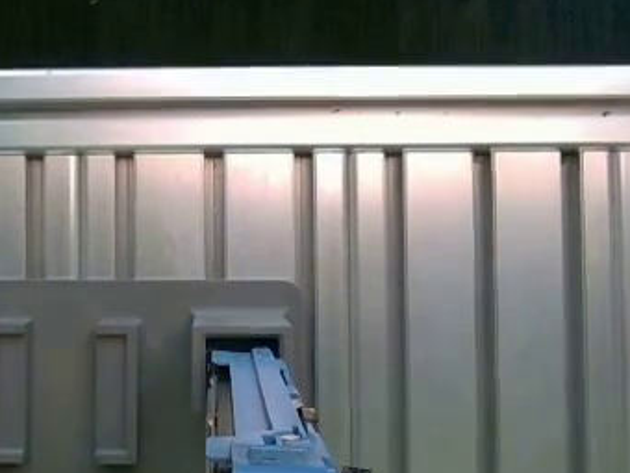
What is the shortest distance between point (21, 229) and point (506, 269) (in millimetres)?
215

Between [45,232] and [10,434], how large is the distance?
0.086 m

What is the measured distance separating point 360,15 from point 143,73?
0.887m

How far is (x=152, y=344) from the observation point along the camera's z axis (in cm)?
30.9

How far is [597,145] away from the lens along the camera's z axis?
34.5 cm

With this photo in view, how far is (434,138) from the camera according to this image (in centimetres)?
33.4

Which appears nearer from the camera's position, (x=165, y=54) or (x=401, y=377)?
(x=401, y=377)

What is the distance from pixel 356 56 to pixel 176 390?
91.5 centimetres

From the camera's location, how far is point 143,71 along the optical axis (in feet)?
1.033

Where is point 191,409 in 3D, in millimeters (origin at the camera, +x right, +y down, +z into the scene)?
(-53, 73, 311)

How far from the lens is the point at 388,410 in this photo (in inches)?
13.07

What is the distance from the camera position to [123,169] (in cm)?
31.8

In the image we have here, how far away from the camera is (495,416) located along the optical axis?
1.111 ft

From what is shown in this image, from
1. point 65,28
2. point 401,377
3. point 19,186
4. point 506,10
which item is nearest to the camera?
point 19,186

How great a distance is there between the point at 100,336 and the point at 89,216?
53mm

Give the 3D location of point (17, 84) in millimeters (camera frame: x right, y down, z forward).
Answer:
(-130, -67, 306)

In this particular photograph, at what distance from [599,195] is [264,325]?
16.6cm

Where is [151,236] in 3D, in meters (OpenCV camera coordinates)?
(-0.072, 0.000, 0.317)

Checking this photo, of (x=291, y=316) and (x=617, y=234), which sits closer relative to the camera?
(x=291, y=316)

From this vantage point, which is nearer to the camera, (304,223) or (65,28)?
(304,223)

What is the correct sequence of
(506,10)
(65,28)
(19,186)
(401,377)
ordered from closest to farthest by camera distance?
(19,186) → (401,377) → (65,28) → (506,10)

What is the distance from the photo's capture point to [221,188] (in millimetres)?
324

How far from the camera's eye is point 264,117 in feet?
1.063
